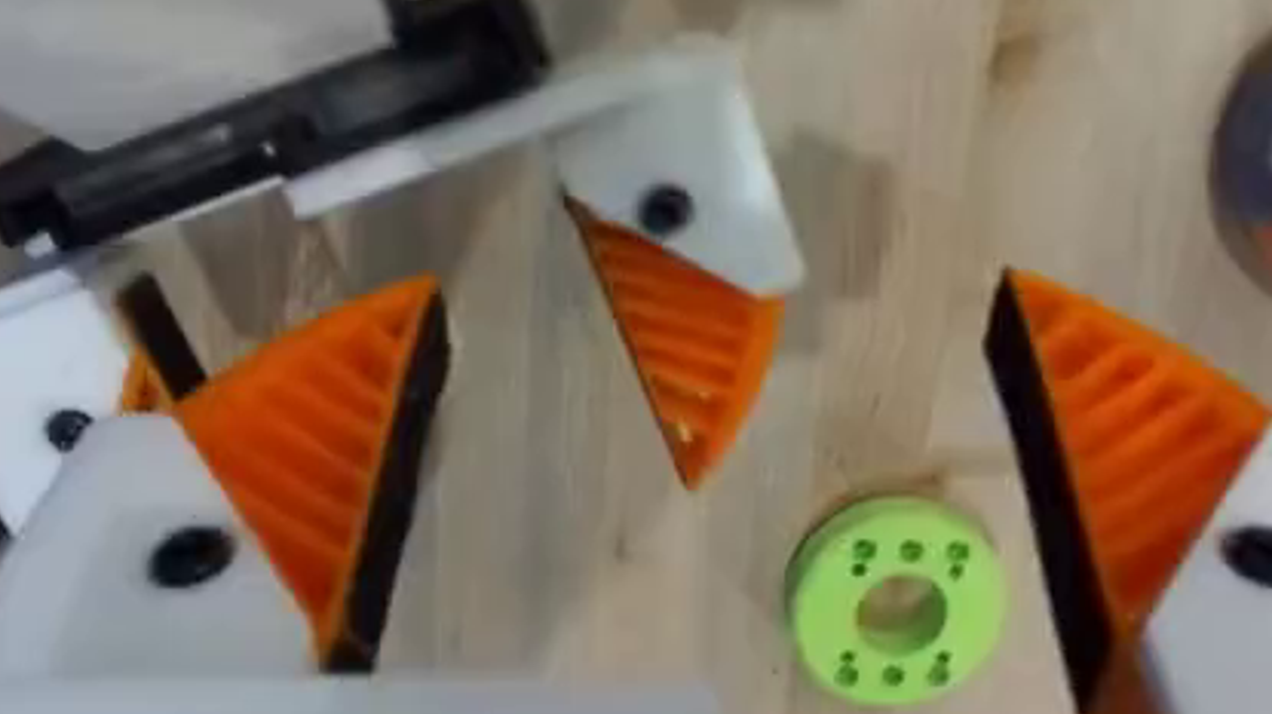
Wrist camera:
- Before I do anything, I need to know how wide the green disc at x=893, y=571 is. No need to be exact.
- 88 mm or so.
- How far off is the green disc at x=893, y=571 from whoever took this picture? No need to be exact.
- 443 mm.
